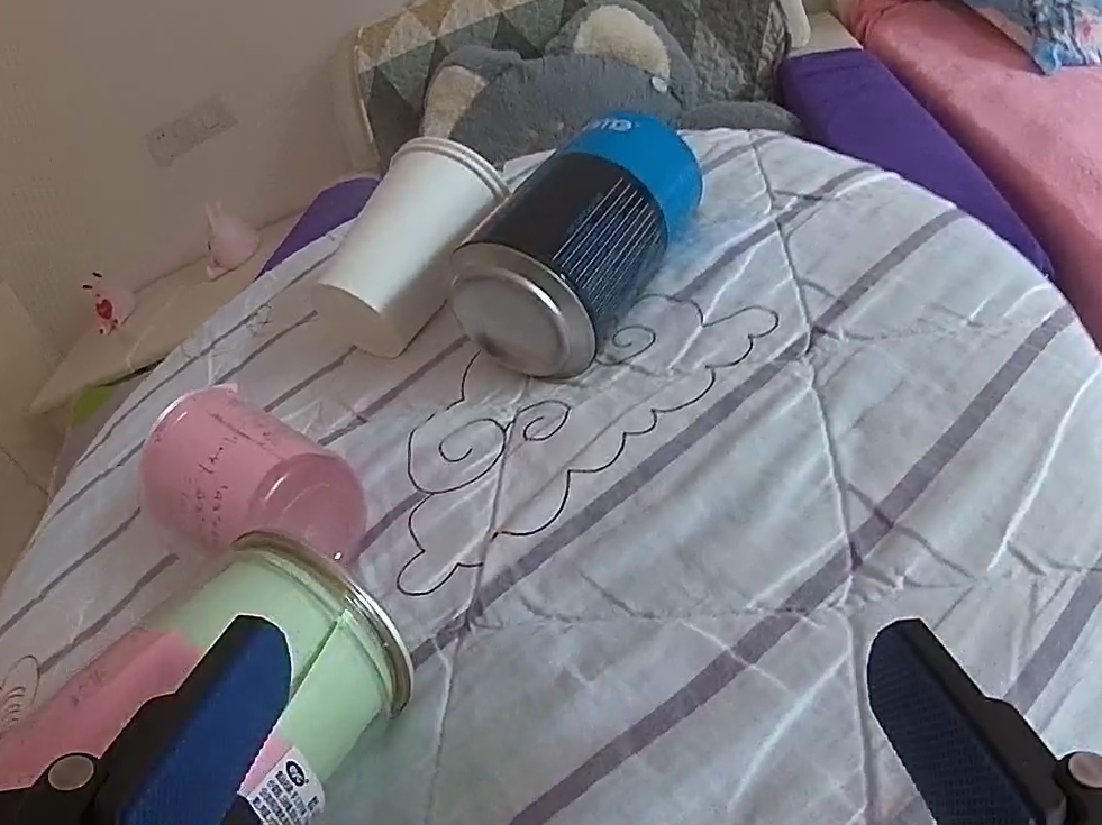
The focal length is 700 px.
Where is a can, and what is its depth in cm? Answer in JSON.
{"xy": [546, 275], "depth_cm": 22.5}
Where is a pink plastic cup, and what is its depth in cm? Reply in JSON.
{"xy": [222, 467], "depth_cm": 20.1}
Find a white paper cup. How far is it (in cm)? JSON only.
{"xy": [378, 290], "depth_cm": 28.8}
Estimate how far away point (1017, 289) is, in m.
0.211
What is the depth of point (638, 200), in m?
0.253
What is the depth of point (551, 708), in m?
0.165
